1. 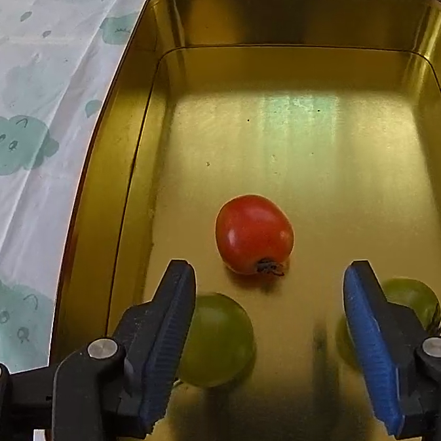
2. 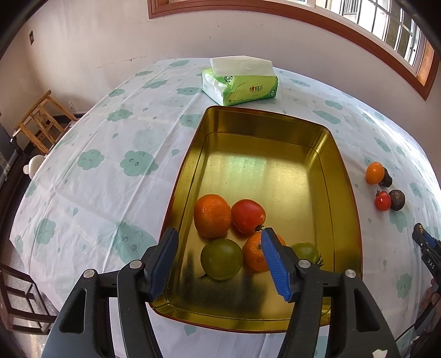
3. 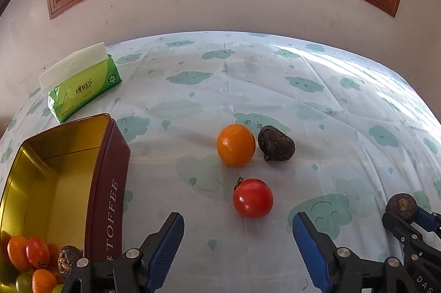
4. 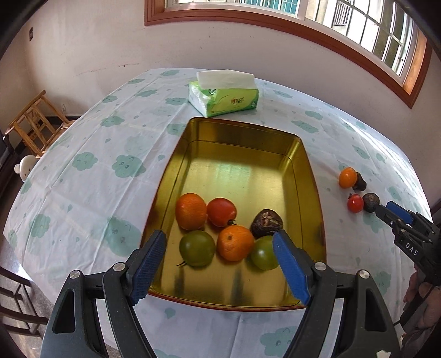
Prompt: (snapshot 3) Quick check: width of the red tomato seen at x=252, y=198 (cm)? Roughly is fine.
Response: around 3 centimeters

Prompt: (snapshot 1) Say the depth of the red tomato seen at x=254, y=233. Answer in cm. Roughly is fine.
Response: around 16 centimeters

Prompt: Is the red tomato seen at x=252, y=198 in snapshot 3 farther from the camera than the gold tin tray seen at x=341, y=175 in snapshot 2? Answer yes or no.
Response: no

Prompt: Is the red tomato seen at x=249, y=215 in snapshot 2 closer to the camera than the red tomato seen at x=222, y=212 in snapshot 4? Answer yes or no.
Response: yes

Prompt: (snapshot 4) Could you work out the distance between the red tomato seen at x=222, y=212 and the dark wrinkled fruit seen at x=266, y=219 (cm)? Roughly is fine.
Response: around 5 centimeters

